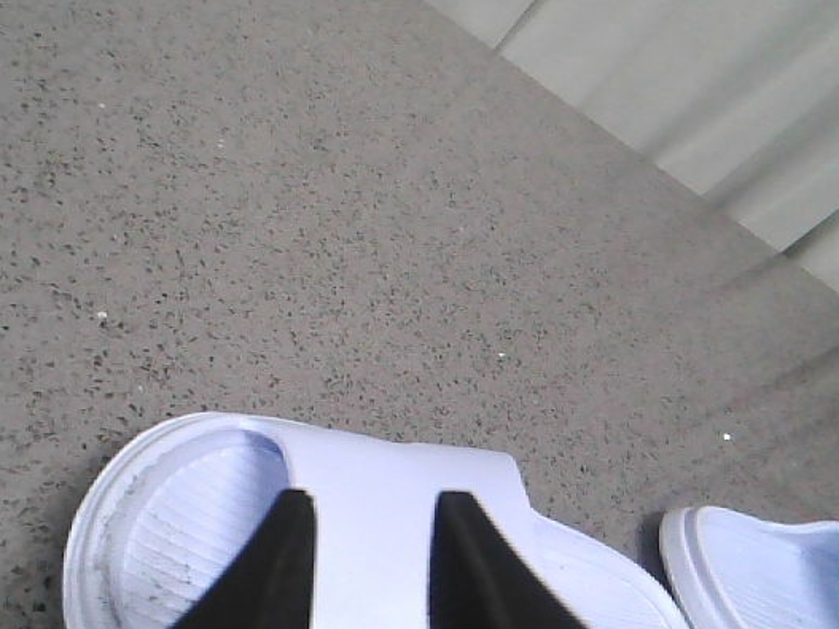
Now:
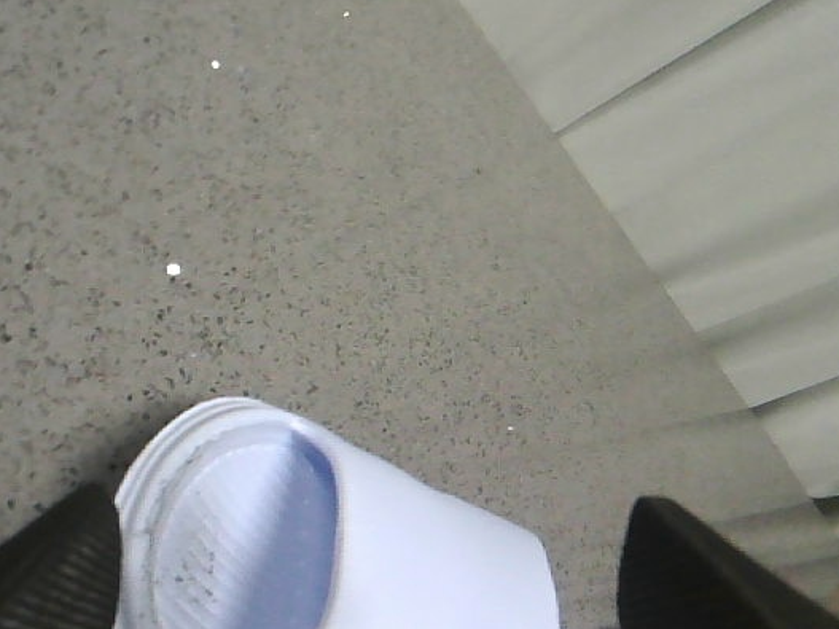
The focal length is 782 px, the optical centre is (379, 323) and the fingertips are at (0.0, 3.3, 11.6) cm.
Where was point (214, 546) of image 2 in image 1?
[187, 557]
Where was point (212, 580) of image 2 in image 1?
[192, 589]
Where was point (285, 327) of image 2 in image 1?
[232, 332]
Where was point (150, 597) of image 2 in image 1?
[116, 623]
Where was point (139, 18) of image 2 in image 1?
[12, 87]
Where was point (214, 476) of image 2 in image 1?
[169, 495]
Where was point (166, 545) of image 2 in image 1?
[130, 572]
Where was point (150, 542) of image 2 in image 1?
[104, 575]
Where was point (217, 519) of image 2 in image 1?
[184, 533]
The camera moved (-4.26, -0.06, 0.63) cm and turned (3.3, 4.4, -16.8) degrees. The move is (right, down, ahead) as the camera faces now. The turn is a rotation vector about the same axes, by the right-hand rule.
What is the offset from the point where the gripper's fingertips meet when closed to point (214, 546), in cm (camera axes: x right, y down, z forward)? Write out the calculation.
Match in image 1: (187, 557)
Lens distortion: small
Without the rotation = (187, 557) rotated by (-3.3, -4.4, 16.8) degrees = (49, 535)
Parallax in x = 49 − 214 = -165 px
Pixels from centre = 49 − 379 = -330 px
Depth = (focal length × move right − pixels from centre × move ahead) / parallax = (782 × (-4.26) − (-330) × 0.63) / (-165) = (-3331.32 − (-207.9)) / (-165) = -3123.42 / (-165) = 18.9 cm
Right of the camera = (x − centre x) × depth / focal length = (214 − 379) × 18.9 / 782 = -4.0 cm
Down from the camera = (y − centre y) × depth / focal length = (546 − 323) × 18.9 / 782 = 5.4 cm
Offset = (right, down, depth) − fingertips = (-4.0, 5.4, 18.9) − (0.0, 3.3, 11.6) = (-4.0, 2.1, 7.3) cm
Would closing now pinch that exact spot? no
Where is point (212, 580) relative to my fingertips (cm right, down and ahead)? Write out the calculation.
Match in image 1: (192, 589)
Lens distortion: small
Without the rotation = (192, 589) rotated by (-3.3, -4.4, 16.8) degrees = (44, 569)
Parallax in x = 44 − 212 = -168 px
Pixels from centre = 44 − 379 = -335 px
Depth = (focal length × move right − pixels from centre × move ahead) / parallax = (782 × (-4.26) − (-335) × 0.63) / (-168) = (-3331.32 − (-211.05)) / (-168) = -3120.27 / (-168) = 18.6 cm
Right of the camera = (x − centre x) × depth / focal length = (212 − 379) × 18.6 / 782 = -4.0 cm
Down from the camera = (y − centre y) × depth / focal length = (580 − 323) × 18.6 / 782 = 6.1 cm
Offset = (right, down, depth) − fingertips = (-4.0, 6.1, 18.6) − (0.0, 3.3, 11.6) = (-4.0, 2.8, 7.0) cm
Would closing now pinch that exact spot? no
